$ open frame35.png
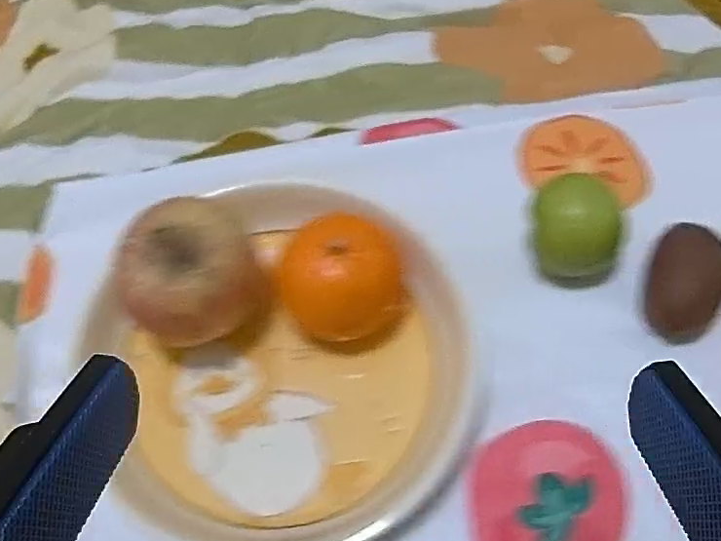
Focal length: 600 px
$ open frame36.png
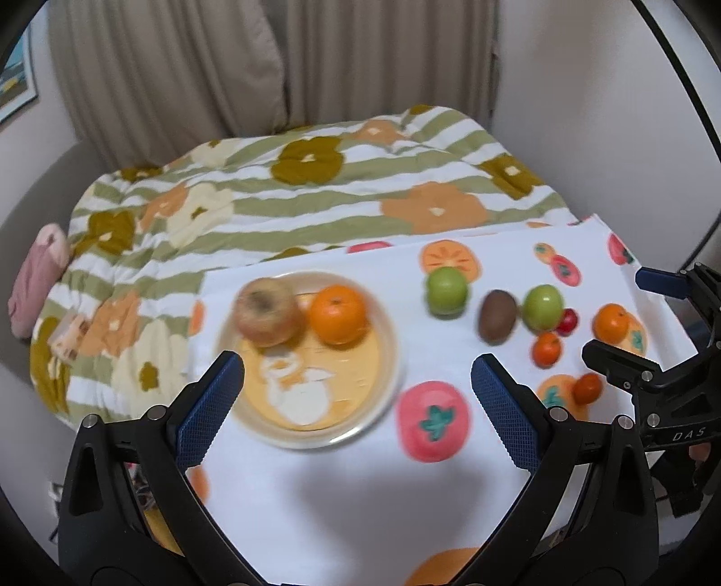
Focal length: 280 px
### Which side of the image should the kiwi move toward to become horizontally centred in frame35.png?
Left.

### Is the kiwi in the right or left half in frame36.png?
Right.

